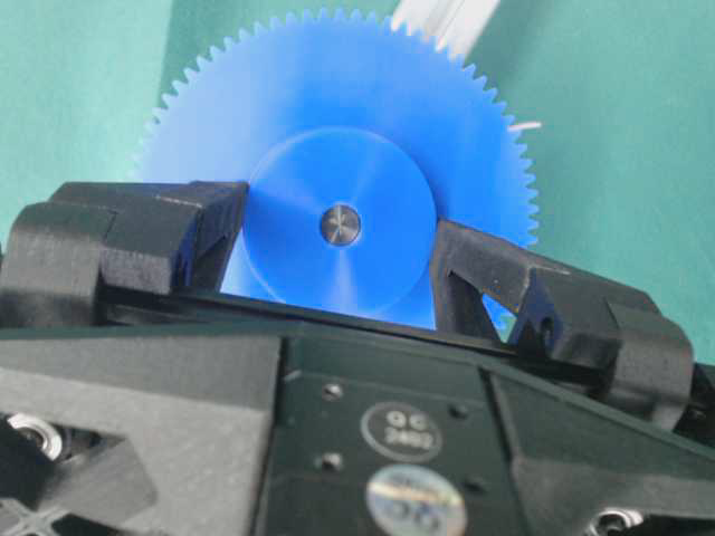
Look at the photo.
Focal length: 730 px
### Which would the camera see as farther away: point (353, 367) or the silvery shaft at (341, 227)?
the silvery shaft at (341, 227)

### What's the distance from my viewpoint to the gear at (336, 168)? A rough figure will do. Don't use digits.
eight inches

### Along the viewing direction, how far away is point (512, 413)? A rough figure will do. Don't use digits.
four inches

